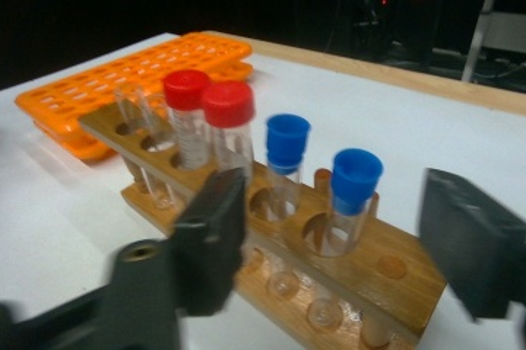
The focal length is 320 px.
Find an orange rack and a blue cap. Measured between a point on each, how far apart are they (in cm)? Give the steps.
Orange rack: at (75, 95), depth ≈ 33.2 cm
Blue cap: at (357, 166), depth ≈ 10.4 cm
Difference across the image ≈ 26.9 cm
Depth difference = 33.2 − 10.4 = 22.8 cm
Total distance = √(difference across the image² + depth difference²) = √(26.9² + 22.8²) = 35.3 cm
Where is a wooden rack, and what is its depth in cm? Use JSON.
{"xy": [385, 277], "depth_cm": 11.1}
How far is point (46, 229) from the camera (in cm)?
25.2
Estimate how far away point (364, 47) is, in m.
1.82
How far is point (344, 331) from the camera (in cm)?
16.6
